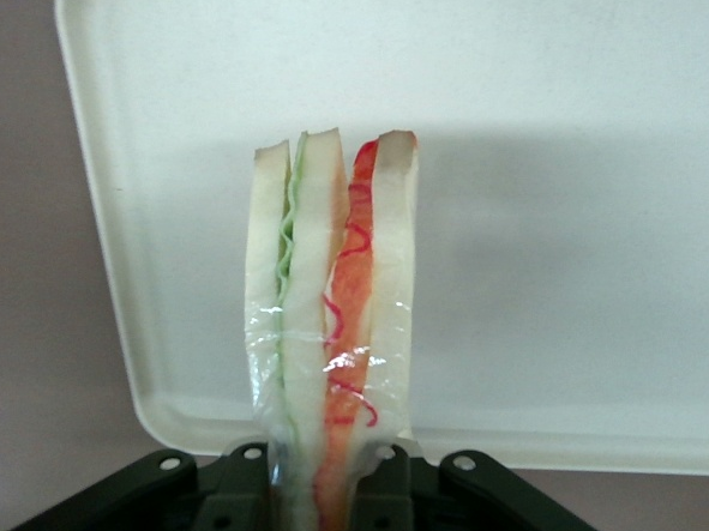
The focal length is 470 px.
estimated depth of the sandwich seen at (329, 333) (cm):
11.6
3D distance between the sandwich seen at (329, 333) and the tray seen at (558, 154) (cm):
15.7
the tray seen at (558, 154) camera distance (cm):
21.4
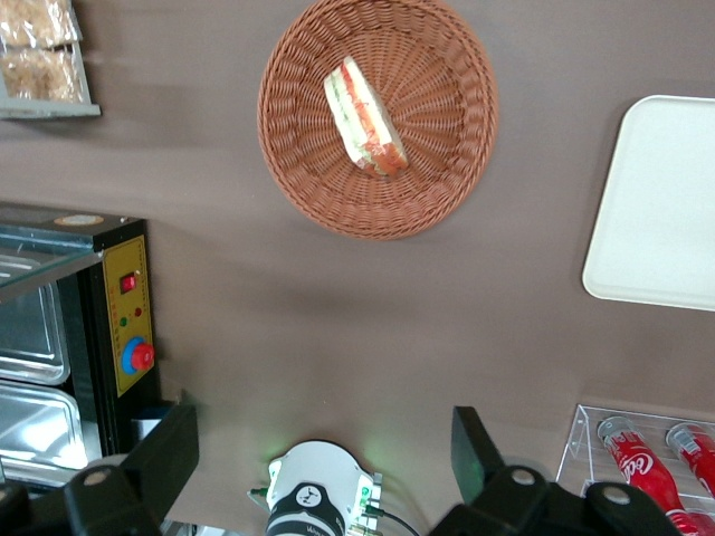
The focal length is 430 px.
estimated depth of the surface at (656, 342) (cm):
62.2
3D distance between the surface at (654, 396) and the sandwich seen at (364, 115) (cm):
59.4
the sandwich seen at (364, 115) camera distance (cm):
47.9
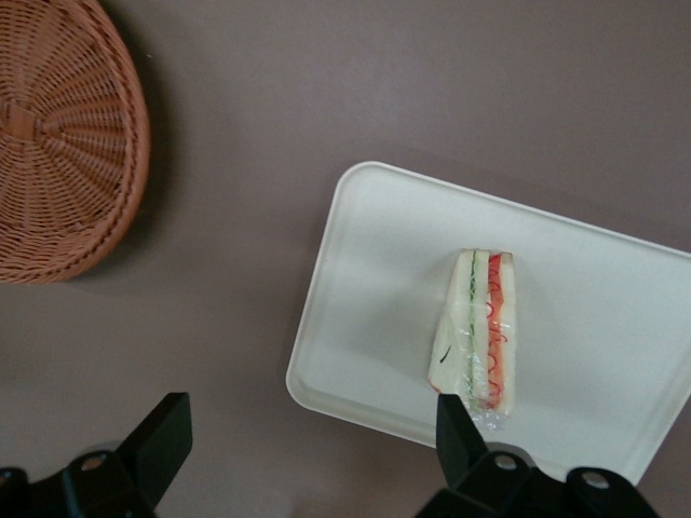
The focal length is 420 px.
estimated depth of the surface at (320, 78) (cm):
36.9
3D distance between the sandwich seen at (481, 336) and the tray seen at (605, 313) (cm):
14.1
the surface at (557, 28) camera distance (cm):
33.8
